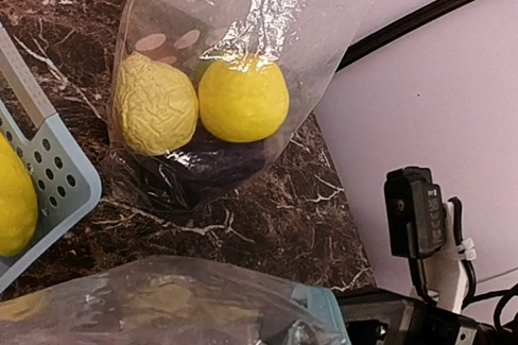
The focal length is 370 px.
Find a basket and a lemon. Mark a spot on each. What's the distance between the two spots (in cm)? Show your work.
Basket: at (67, 180), depth ≈ 20.0 cm
Lemon: at (244, 98), depth ≈ 25.9 cm
Offset in the image plane ≈ 12.7 cm
Depth offset = 25.9 - 20.0 = 5.9 cm
Distance = √(offset in the image plane² + depth offset²) = √(12.7² + 5.9²) = 14.0 cm
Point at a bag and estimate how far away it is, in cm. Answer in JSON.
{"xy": [246, 29], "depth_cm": 21.7}
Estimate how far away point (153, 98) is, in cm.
23.7
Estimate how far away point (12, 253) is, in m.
0.181
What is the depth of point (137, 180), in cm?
29.3
